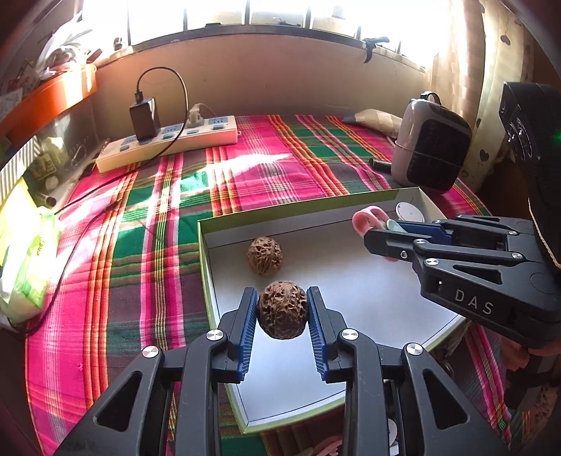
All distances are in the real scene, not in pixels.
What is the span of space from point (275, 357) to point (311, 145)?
1.009 feet

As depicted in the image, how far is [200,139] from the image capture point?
0.289 metres

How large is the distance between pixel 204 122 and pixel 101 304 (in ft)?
1.030

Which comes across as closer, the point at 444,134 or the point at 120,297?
the point at 120,297

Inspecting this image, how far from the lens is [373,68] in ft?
1.307

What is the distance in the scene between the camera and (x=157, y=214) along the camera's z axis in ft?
0.676

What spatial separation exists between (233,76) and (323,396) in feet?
1.811

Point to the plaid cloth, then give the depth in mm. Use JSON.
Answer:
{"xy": [140, 246], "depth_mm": 178}

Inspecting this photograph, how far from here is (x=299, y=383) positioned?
0.118 meters

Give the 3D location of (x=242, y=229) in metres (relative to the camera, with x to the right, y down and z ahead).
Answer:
(-0.031, -0.007, 0.177)

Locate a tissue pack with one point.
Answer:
(28, 267)

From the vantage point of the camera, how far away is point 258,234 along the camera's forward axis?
7.39 inches

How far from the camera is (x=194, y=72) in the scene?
1.132 feet

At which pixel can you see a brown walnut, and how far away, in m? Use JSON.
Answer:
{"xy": [282, 309], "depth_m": 0.099}

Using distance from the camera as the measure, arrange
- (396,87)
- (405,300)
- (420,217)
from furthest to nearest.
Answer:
(396,87) → (420,217) → (405,300)

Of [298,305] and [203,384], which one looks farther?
[298,305]

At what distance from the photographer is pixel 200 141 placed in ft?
0.954

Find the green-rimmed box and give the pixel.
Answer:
(207, 253)

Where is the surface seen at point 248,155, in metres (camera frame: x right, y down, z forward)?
(-0.045, -0.116, 0.285)

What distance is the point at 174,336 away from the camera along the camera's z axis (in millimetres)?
130

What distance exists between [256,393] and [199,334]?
0.187ft

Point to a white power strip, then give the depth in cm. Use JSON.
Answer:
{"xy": [198, 139], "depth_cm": 28.9}
